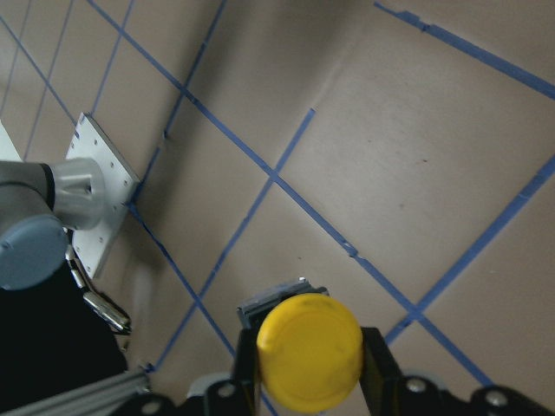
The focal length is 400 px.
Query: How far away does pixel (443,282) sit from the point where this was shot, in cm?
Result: 40.7
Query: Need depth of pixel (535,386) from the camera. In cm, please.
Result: 35.8
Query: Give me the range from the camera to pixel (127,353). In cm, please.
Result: 77.7
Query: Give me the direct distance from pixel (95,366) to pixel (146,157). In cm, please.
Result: 39.5
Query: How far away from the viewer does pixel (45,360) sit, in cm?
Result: 69.6
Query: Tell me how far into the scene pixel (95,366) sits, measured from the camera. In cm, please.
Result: 74.0
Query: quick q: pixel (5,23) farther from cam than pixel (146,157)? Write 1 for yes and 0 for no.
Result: 1
